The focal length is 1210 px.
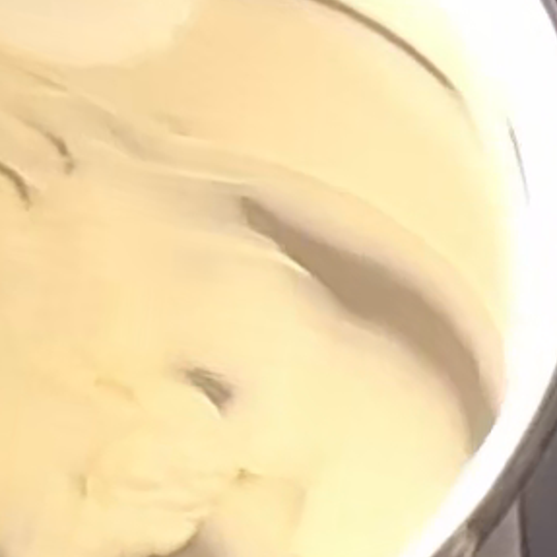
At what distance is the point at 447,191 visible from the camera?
622mm

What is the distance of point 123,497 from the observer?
0.649 meters

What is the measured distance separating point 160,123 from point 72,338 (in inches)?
5.08

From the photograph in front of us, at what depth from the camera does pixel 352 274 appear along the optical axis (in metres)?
0.670

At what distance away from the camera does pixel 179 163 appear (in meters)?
0.684

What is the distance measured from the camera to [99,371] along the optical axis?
0.683 metres

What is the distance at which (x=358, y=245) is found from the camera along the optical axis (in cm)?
66.2

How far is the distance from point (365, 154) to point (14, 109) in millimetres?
185

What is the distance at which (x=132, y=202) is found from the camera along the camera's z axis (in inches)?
27.06

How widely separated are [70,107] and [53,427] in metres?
0.173

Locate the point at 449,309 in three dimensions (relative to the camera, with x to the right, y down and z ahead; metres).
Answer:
(0.090, 0.016, 0.630)

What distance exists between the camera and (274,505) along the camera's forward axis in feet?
2.119

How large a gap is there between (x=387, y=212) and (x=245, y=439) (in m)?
0.146

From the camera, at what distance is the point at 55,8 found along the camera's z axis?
493 mm

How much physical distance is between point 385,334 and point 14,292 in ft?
0.671

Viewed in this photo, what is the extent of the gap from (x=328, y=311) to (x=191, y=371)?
0.274 ft

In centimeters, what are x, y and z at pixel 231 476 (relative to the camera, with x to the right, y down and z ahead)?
(-2.5, 10.6, 65.4)

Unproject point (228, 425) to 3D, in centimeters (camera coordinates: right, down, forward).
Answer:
(-2.7, 8.1, 66.7)
